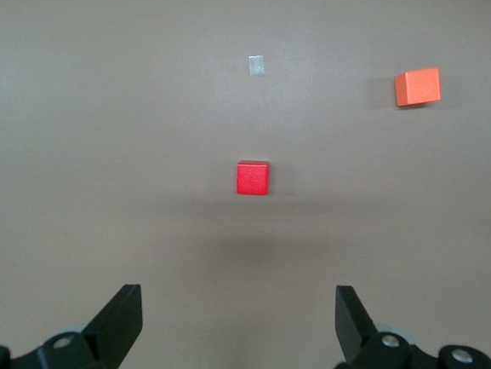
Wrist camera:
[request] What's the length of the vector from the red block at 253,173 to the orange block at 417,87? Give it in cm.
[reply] About 28.3 centimetres apart.
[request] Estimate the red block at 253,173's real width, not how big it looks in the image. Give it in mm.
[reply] It measures about 49 millimetres.
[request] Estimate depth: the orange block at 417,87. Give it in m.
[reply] Approximately 0.498 metres.
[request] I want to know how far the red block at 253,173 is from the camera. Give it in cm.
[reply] 52.3 centimetres.
